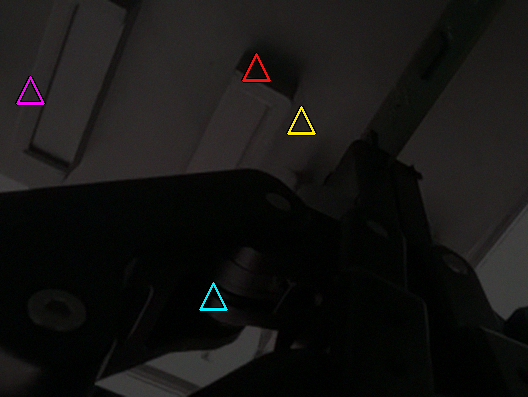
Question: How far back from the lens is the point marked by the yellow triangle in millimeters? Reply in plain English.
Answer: Its depth is about 191 mm.

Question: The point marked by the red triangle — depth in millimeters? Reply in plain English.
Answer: 182 mm, roughly.

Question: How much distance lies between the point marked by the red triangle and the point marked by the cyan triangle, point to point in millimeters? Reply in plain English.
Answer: Straight line: 89 mm.

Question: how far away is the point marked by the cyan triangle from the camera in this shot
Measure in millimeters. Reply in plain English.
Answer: The camera is 111 mm from the point marked by the cyan triangle.

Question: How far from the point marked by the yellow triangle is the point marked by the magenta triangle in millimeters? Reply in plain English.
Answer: I'd say 75 mm.

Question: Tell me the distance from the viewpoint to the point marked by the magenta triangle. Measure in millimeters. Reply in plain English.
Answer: Looks like 188 mm.

